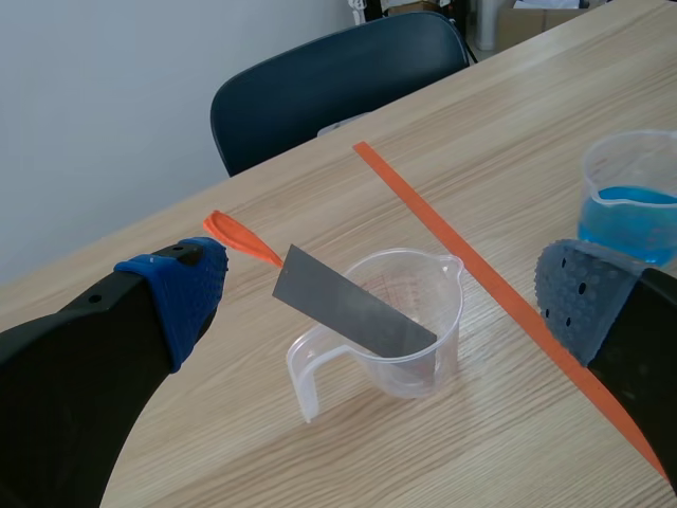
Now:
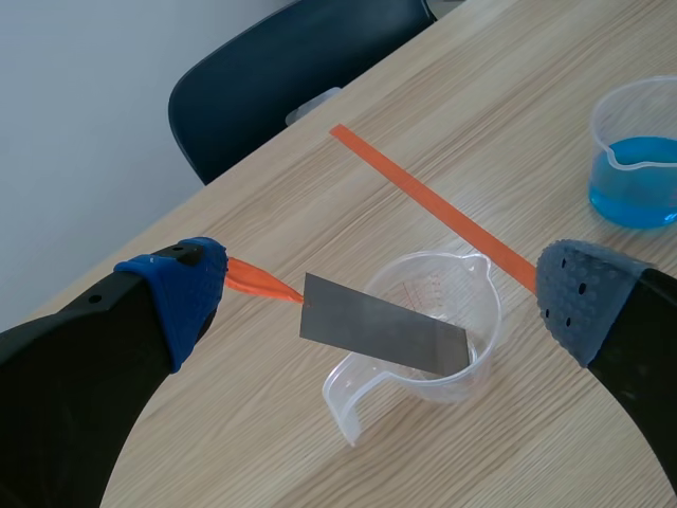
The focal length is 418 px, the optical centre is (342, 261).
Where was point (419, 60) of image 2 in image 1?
[448, 97]
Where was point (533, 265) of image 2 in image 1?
[514, 287]
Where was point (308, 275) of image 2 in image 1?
[292, 246]
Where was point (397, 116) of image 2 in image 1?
[416, 142]
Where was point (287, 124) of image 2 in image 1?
[317, 136]
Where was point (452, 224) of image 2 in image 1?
[445, 242]
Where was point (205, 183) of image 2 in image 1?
[230, 175]
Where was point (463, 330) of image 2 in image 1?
[435, 336]
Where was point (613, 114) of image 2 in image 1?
[607, 159]
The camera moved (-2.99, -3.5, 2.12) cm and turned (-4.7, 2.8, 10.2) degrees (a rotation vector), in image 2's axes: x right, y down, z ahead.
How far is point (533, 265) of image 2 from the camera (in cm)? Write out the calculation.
In image 1: (514, 287)
Lens distortion: small
Corrected for the turn = (514, 287) rotated by (4.7, -2.8, -10.2) degrees = (490, 224)
Shift in x = 490 − 533 = -43 px
Pixels from centre = 490 − 342 = 148 px
Depth = (focal length × move right − pixels from centre × move ahead) / shift = (418 × (-2.99) − 148 × 2.12) / (-43) = (-1249.82 − 313.76) / (-43) = -1563.58 / (-43) = 36.4 cm
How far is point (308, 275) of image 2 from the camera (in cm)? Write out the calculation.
In image 1: (292, 246)
Lens distortion: small
Corrected for the turn = (292, 246) rotated by (4.7, -2.8, -10.2) degrees = (266, 223)
Shift in y = 223 − 275 = -52 px
Pixels from centre = 223 − 261 = -38 px
Depth = (focal length × move down − pixels from centre × move ahead) / shift = (418 × (-3.5) − (-38) × 2.12) / (-52) = (-1463 − (-80.56)) / (-52) = -1382.44 / (-52) = 26.6 cm
